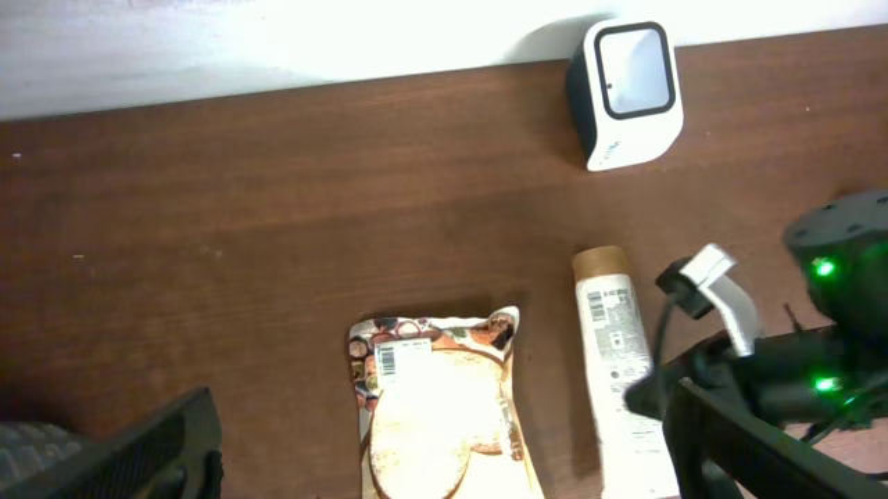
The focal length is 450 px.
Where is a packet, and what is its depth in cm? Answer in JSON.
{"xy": [439, 427], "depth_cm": 37.6}
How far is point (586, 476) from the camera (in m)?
0.39
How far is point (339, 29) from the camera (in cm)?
41.6
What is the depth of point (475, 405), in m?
0.38
